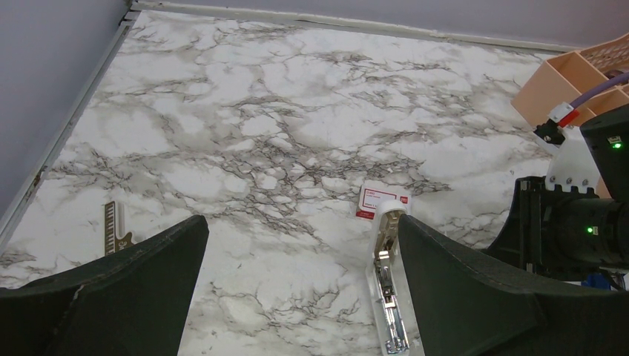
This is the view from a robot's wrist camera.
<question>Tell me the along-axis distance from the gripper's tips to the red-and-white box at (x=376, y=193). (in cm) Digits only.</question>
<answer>18.0</answer>
